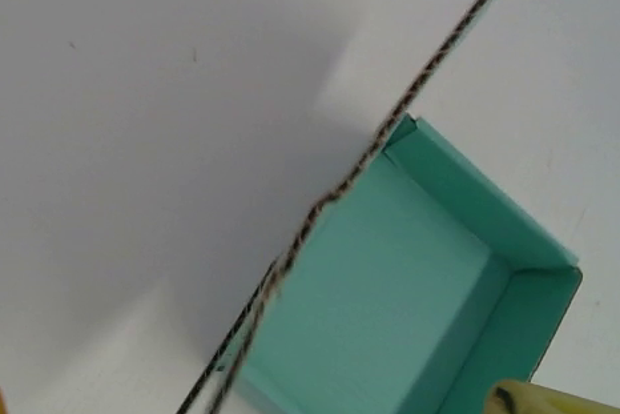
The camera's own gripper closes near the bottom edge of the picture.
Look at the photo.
Question: Determine whether the teal-green thin paper box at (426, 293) is within 0.44 m of the end-effector fingertips. Yes or no?
Answer: yes

